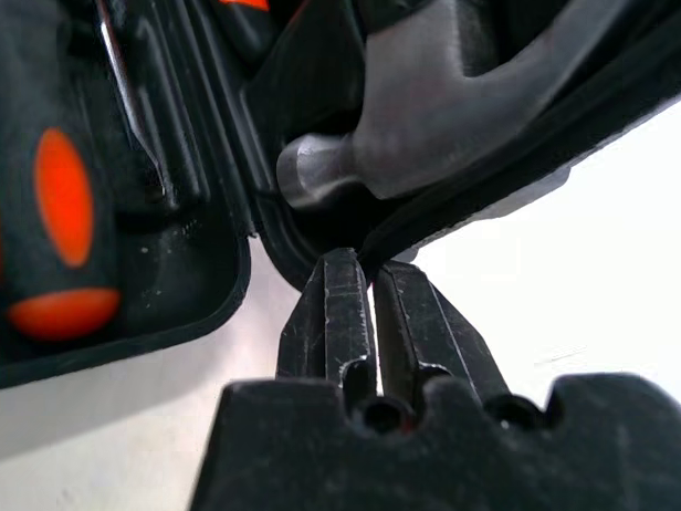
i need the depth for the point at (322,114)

approximately 13.9 cm

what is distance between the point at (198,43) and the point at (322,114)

approximately 6.2 cm

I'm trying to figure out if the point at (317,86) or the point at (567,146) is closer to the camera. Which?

the point at (567,146)

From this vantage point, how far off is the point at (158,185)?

approximately 14.9 cm

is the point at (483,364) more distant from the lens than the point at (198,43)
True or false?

false

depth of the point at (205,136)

approximately 16.0 cm

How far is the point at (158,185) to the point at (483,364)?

approximately 12.4 cm

